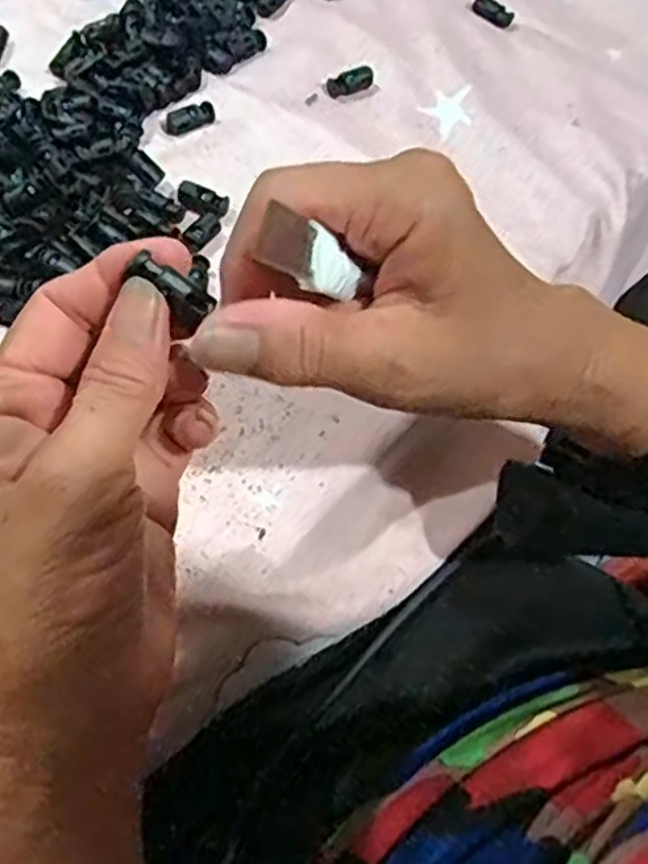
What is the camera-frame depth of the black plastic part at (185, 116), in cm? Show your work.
Edge pixels: (162, 128), (214, 109)
Physical size across the view: about 3.2 cm
Size in pixels = sqrt((214 - 162)^2 + (128 - 109)^2) = 55 px
Focal length: about 780 px
Depth = focal length * physical size / size in pixels = 780 * 3.2 / 55 = 45.4 cm
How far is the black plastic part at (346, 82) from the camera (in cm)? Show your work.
Edge pixels: (325, 92), (374, 75)
Physical size across the view: about 3.1 cm
Size in pixels = sqrt((374 - 325)^2 + (92 - 75)^2) = 52 px
Depth = focal length * physical size / size in pixels = 780 * 3.1 / 52 = 46.5 cm
